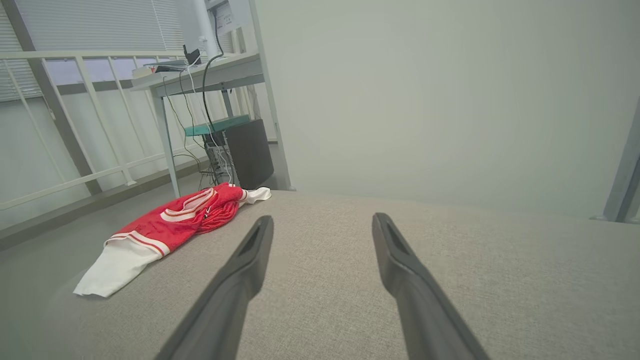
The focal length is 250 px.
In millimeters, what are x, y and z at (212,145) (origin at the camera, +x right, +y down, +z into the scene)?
(-633, -328, 1459)

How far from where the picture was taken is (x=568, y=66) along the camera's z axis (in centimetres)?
48.5

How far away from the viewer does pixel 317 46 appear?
727 millimetres

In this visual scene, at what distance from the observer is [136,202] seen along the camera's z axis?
77.23 inches

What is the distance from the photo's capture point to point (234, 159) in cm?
156.7

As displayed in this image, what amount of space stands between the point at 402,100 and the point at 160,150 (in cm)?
226.2

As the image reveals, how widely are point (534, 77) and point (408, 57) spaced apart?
0.923ft

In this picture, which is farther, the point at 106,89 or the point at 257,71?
the point at 106,89

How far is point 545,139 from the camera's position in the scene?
555 millimetres

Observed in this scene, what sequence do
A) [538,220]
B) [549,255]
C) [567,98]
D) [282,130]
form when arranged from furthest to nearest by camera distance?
[282,130] → [567,98] → [538,220] → [549,255]

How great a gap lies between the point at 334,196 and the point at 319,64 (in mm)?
443

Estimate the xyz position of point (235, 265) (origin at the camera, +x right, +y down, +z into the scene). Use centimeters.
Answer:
(-2.7, 2.1, 7.9)

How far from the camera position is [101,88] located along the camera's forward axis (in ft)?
5.864

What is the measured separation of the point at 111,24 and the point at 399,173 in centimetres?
239.8

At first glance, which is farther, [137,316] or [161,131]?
[161,131]

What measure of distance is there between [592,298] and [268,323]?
1.051 feet

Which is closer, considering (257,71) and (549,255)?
(549,255)

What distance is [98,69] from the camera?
1.743 metres

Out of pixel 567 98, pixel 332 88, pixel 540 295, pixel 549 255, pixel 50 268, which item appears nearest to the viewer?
pixel 540 295

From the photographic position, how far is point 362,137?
78.0 centimetres

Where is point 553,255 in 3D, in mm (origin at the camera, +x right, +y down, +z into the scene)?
(278, 65, 286)

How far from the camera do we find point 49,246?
1463 millimetres

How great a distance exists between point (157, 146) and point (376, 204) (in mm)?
2354
